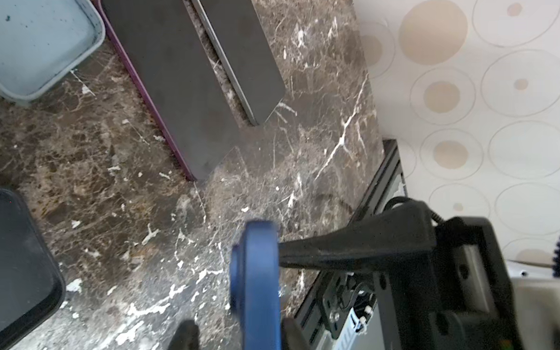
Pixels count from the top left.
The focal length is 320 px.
[request] How far is the blue strip near (x=255, y=288) from where the picture was taken?
[reply] ~0.070 m
[request] How far is the silver-edged phone near (x=235, y=35) from where the picture was taken?
[reply] ~0.289 m
[request] How far is the spot at pixel (x=43, y=299) from where the picture was taken?
[reply] ~0.167 m
[request] How far is the spot at pixel (x=288, y=35) from where the picture was taken?
[reply] ~0.382 m
[request] How far is the spot at pixel (x=185, y=236) from where the picture was taken?
[reply] ~0.251 m
[request] How far is the spot at pixel (x=72, y=36) from where the picture was taken?
[reply] ~0.177 m
[request] Looking at this photo, what's the depth of the spot at pixel (x=133, y=216)?
[reply] ~0.213 m
[request] How far from the camera would you say the spot at pixel (x=214, y=94) is?
[reply] ~0.265 m
